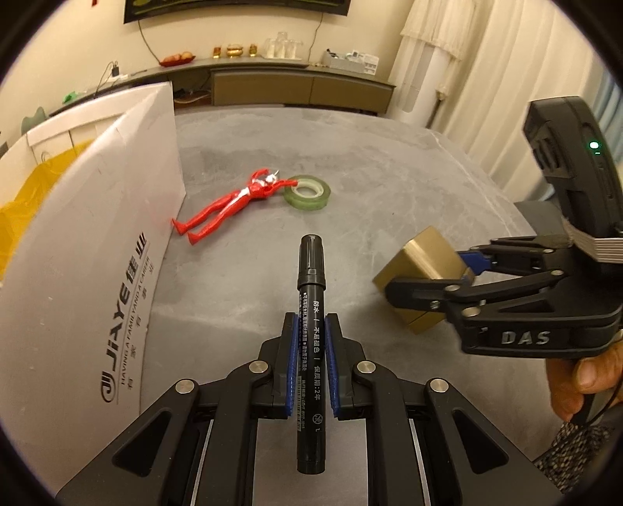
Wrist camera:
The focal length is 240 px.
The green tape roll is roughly 4.3 cm across.
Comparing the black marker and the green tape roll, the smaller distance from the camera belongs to the black marker.
